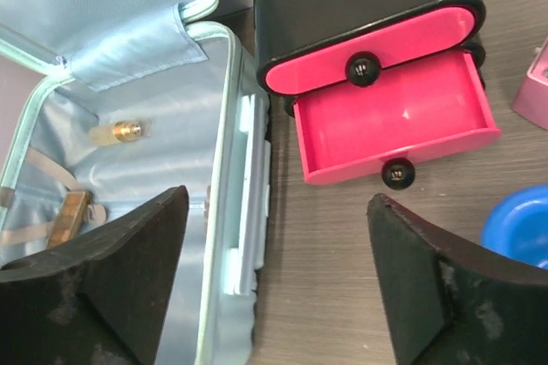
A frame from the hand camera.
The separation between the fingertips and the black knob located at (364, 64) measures 196 mm.
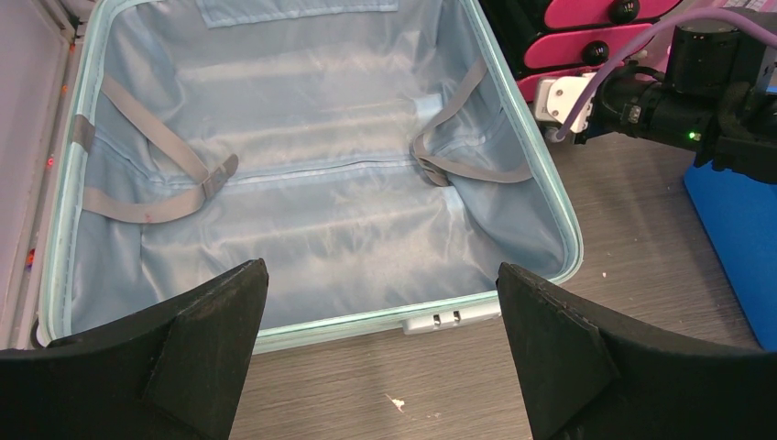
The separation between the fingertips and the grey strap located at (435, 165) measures 337 mm.
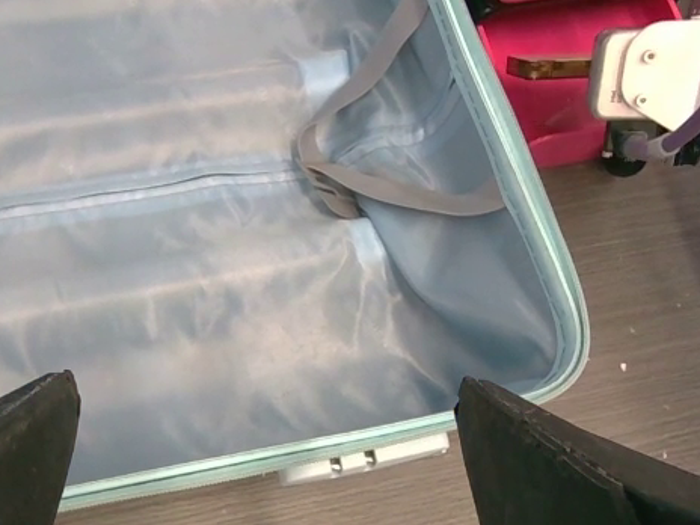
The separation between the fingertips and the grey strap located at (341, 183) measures 304 mm.
